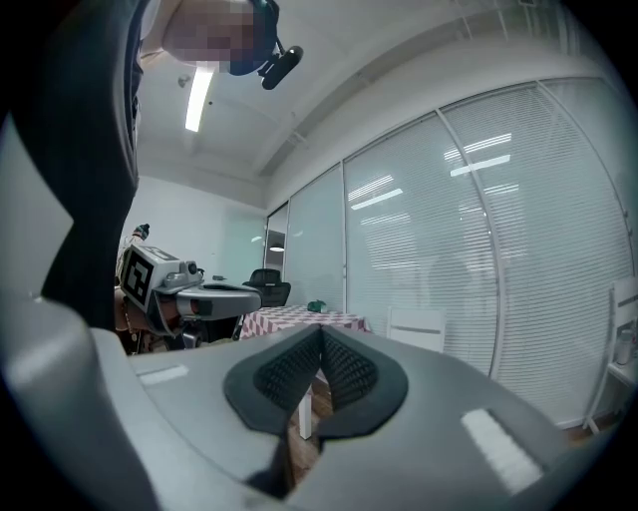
Measured in 3D, the distance from the spot at column 373, row 112 to the spot at column 447, row 310 is 1.98 m.
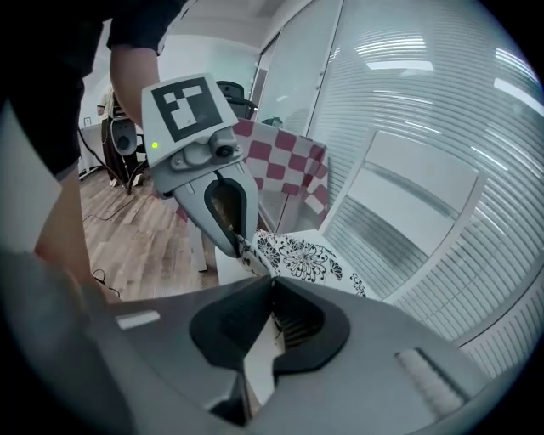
Measured in 3D, the distance from the spot at column 238, row 162 to the spot at column 269, row 200 is 0.93 m.
